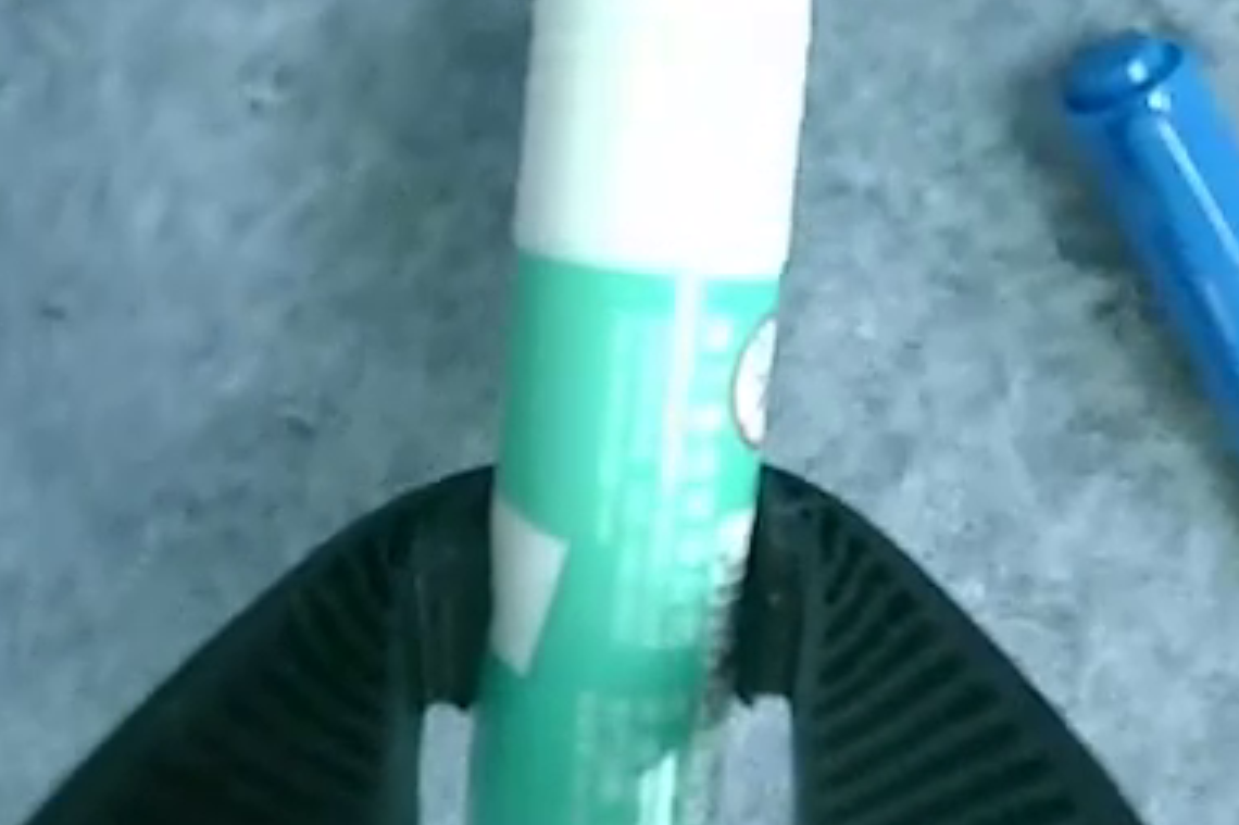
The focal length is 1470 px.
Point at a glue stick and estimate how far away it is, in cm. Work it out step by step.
Position in the image: (666, 76)
Edges: (499, 468), (756, 493)
Apparent size = sqrt((756 - 499)^2 + (493 - 468)^2) = 258 px
Physical size: about 2.0 cm
Depth = focal length * physical size / apparent size = 1470 * 2.0 / 258 = 11.4 cm
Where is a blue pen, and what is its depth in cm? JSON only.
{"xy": [1146, 115], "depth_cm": 11.7}
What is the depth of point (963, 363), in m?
0.136
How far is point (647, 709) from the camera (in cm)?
11.0
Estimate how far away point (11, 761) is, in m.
0.154
